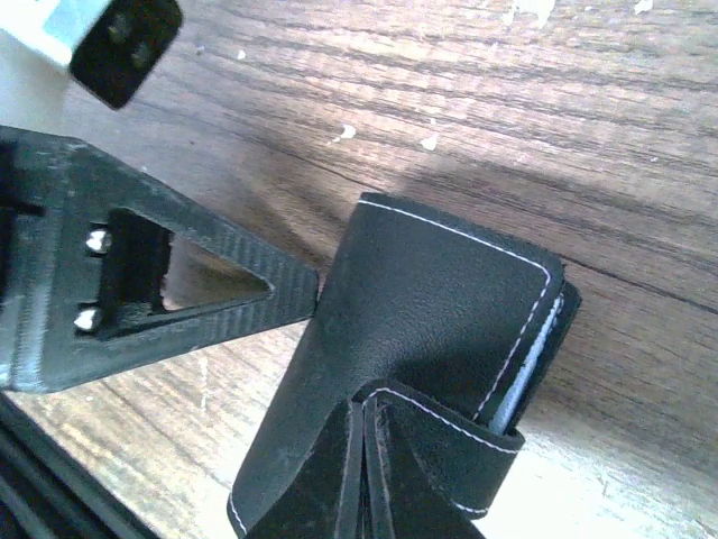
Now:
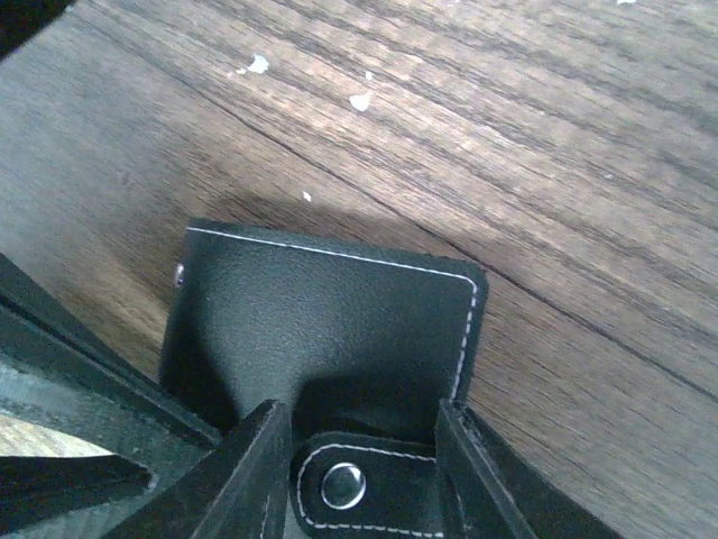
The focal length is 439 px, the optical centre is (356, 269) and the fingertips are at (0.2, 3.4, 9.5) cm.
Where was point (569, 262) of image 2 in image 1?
[630, 239]
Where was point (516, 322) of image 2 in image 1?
[590, 298]
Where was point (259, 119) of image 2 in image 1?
[355, 172]
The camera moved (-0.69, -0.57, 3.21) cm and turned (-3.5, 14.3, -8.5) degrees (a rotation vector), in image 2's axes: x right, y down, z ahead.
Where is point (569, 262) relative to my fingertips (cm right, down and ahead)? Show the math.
Match in image 1: (630, 239)
Lens distortion: small
Corrected for the turn = (630, 239) rotated by (3.5, -14.3, 8.5) degrees = (500, 246)
Disparity in x = 500 - 569 = -69 px
Pixels from centre = 500 - 356 = 144 px
Depth = (focal length · move right - pixels from centre · move ahead) / disparity = (439 · (-0.69) - 144 · 3.21) / (-69) = (-302.91 - 462.24) / (-69) = -765.15 / (-69) = 11.1 cm
Right of the camera = (x - centre x) · depth / focal length = (569 - 356) · 11.1 / 439 = 5.4 cm
Down from the camera = (y - centre y) · depth / focal length = (262 - 269) · 11.1 / 439 = -0.2 cm
From the fingertips = (right, down, depth) - fingertips = (5.4, -0.2, 11.1) - (0.2, 3.4, 9.5) = (5.2, -3.6, 1.6) cm
Is that point where the fingertips would close? no
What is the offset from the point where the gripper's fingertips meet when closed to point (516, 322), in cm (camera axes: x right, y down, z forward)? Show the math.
Match in image 1: (590, 298)
Lens distortion: small
Corrected for the turn = (590, 298) rotated by (3.5, -14.3, 8.5) degrees = (459, 293)
Disparity in x = 459 - 516 = -57 px
Pixels from centre = 459 - 356 = 103 px
Depth = (focal length · move right - pixels from centre · move ahead) / disparity = (439 · (-0.69) - 103 · 3.21) / (-57) = (-302.91 - 330.63) / (-57) = -633.54 / (-57) = 11.1 cm
Right of the camera = (x - centre x) · depth / focal length = (516 - 356) · 11.1 / 439 = 4.0 cm
Down from the camera = (y - centre y) · depth / focal length = (322 - 269) · 11.1 / 439 = 1.3 cm
From the fingertips = (right, down, depth) - fingertips = (4.0, 1.3, 11.1) - (0.2, 3.4, 9.5) = (3.8, -2.1, 1.6) cm
Is that point where the fingertips would close? no
